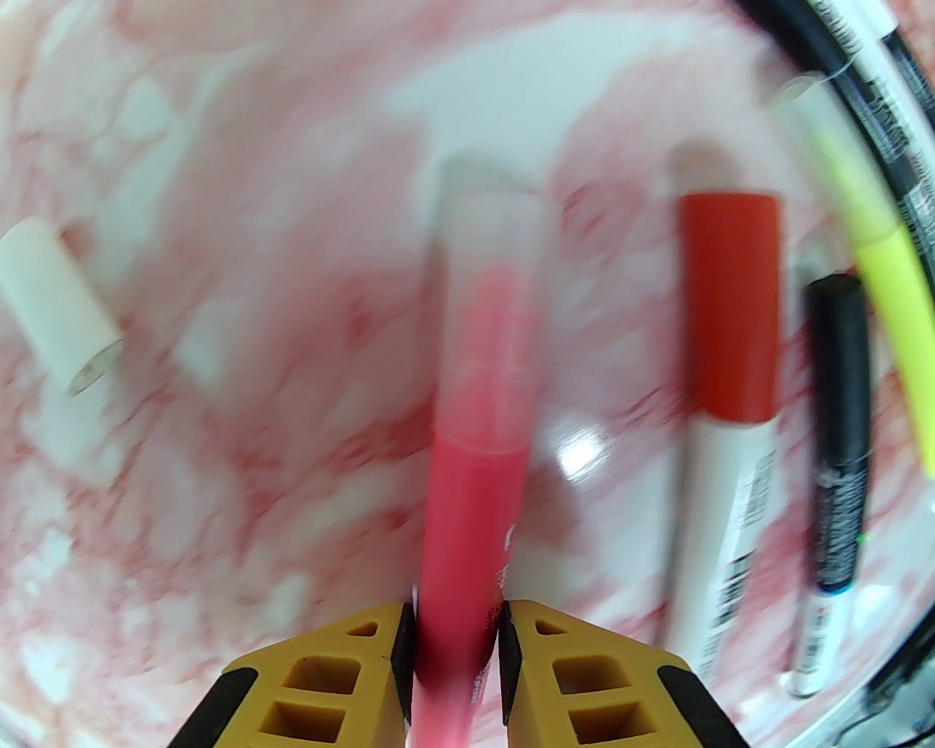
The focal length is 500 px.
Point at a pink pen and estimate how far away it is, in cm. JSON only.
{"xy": [498, 234], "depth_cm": 6.4}
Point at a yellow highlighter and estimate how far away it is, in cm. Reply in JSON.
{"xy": [836, 157], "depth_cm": 6.6}
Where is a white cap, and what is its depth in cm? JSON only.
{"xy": [69, 331], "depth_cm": 6.0}
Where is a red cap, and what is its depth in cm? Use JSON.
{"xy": [728, 229], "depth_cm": 6.6}
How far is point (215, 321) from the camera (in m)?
0.07
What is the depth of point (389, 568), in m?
0.09
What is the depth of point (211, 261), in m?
0.07
